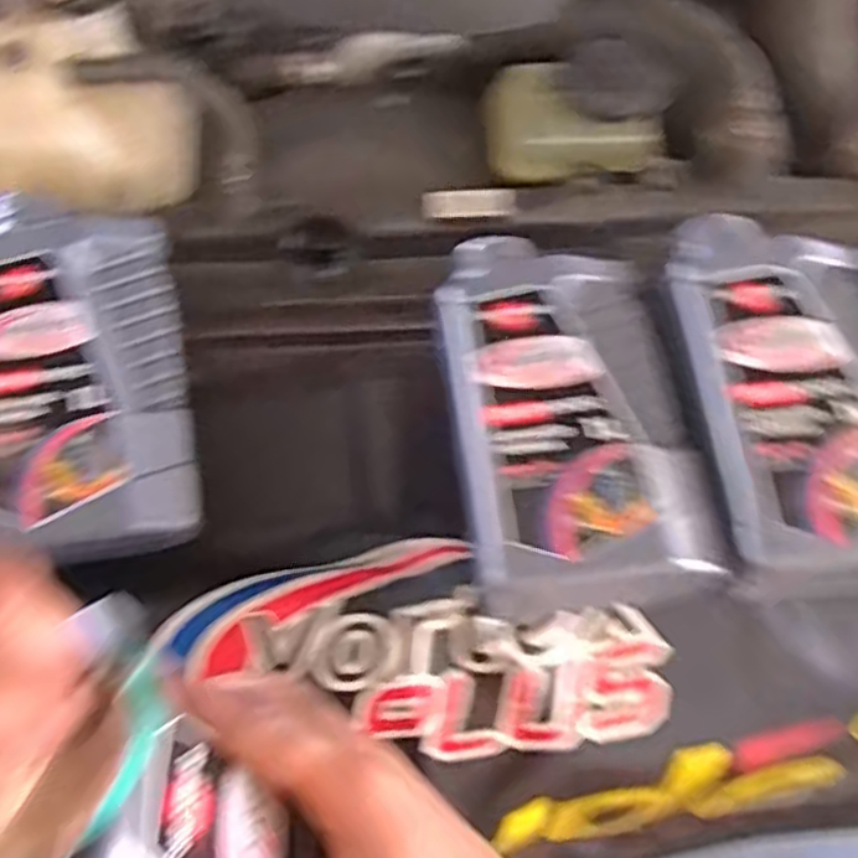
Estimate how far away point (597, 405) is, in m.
0.466
